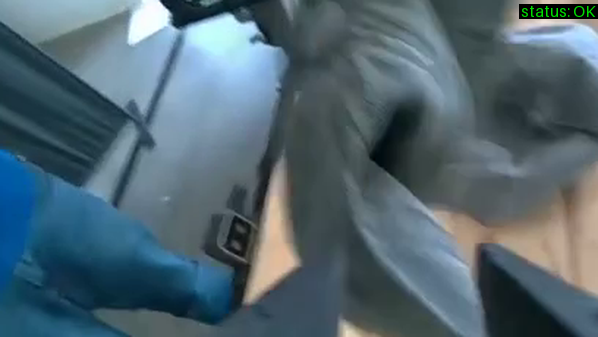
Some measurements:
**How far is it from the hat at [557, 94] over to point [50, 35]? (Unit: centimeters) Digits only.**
374

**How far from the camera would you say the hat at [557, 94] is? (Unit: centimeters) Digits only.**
38

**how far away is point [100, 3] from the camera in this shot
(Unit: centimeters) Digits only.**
333

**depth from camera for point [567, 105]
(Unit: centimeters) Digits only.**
37

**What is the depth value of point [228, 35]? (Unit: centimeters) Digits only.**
257

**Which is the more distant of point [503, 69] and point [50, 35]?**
point [50, 35]

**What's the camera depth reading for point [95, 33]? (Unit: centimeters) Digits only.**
349

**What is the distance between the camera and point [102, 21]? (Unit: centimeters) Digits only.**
353

